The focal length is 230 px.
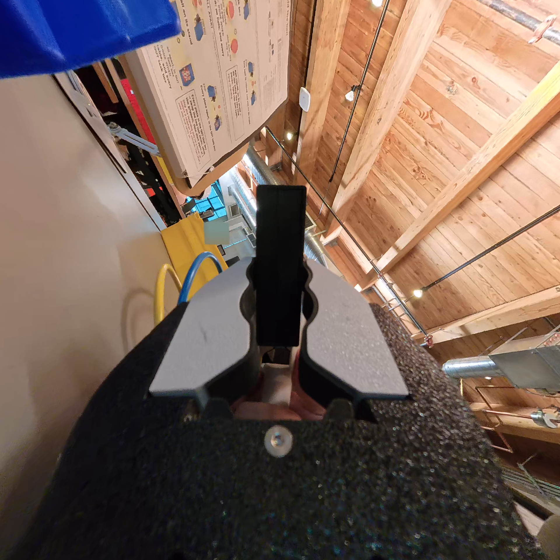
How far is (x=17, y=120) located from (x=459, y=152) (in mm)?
3176

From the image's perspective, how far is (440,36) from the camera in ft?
6.914

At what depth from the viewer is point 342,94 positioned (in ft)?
10.887

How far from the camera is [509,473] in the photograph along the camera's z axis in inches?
114.38

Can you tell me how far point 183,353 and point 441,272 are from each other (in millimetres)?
3779

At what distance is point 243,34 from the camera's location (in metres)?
0.430

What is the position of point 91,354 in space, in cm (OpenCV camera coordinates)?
(-9.2, 3.6, 11.4)

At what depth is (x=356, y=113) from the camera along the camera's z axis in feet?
10.610

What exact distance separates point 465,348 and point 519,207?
2.090 meters

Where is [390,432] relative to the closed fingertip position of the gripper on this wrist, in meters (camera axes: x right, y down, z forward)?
(0.025, 0.045, -0.090)

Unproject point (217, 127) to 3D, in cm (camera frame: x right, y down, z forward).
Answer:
(-12.6, -30.9, 47.6)

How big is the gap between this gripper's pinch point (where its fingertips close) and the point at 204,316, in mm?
68

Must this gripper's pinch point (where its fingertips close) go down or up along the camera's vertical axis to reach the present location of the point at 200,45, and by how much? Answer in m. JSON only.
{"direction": "up", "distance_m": 0.359}

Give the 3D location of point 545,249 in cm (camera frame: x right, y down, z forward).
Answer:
(236.3, -27.4, 209.3)

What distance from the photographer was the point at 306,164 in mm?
4519

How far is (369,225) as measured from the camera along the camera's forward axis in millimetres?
3997

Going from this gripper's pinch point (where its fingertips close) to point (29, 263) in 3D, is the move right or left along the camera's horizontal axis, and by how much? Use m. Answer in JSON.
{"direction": "left", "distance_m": 0.109}

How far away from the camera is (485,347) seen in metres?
3.063

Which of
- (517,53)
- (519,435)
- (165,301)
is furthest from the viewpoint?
(519,435)

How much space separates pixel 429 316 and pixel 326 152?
3236 mm

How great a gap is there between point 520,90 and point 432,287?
7.393 feet

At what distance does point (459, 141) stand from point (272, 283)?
10.273ft

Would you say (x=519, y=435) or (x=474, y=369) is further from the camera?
(x=519, y=435)

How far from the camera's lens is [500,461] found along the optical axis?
310.7 centimetres

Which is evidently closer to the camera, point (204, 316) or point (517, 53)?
point (204, 316)

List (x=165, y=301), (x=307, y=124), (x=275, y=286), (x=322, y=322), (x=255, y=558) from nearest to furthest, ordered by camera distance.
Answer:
(x=255, y=558)
(x=322, y=322)
(x=275, y=286)
(x=165, y=301)
(x=307, y=124)

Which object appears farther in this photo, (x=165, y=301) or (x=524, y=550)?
(x=165, y=301)
